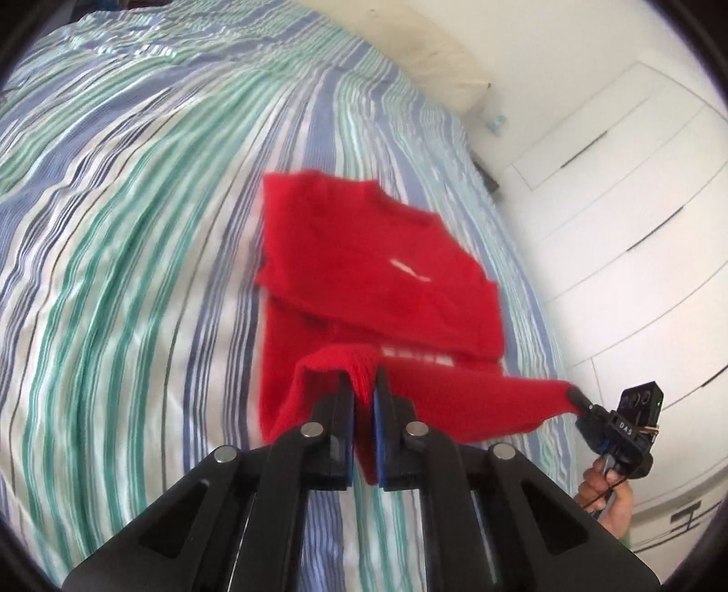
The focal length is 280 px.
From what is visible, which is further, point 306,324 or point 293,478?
point 306,324

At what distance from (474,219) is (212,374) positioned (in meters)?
0.666

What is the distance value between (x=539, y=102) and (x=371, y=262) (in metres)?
2.070

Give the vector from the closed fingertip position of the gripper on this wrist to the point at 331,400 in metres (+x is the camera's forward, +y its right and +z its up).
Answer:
(-0.038, -0.010, 0.001)

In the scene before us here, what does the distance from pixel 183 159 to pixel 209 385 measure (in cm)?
22.9

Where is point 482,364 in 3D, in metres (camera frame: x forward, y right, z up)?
(0.355, 0.167, -0.086)

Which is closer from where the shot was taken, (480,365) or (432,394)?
(432,394)

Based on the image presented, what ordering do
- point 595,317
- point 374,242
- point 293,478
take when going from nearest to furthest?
point 293,478 → point 374,242 → point 595,317

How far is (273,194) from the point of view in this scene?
26.9cm

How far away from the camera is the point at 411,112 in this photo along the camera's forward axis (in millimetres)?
1015

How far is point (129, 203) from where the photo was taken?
168 millimetres

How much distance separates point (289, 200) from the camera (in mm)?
277

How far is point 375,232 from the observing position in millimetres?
347

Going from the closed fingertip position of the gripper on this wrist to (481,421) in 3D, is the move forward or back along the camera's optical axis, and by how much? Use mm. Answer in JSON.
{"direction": "forward", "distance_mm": 35}

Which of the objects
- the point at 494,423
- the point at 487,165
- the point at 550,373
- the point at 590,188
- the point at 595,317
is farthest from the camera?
the point at 487,165

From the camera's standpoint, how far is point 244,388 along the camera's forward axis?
174 mm

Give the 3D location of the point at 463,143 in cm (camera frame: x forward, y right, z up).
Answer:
(121.3, 52.9, 81.5)

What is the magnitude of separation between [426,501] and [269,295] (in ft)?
0.655

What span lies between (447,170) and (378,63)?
2.541ft

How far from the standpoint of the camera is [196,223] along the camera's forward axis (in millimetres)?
207

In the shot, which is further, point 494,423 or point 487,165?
point 487,165

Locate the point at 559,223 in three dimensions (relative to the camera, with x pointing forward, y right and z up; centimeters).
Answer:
(131.9, 118.0, 46.5)

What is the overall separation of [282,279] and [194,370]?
10.1cm

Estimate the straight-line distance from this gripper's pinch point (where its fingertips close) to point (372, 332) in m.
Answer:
0.138

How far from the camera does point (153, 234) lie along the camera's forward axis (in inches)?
6.92

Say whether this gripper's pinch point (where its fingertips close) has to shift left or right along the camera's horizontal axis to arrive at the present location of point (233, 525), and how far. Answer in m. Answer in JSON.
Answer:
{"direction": "left", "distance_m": 0.030}

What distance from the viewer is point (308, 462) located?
6.5 cm
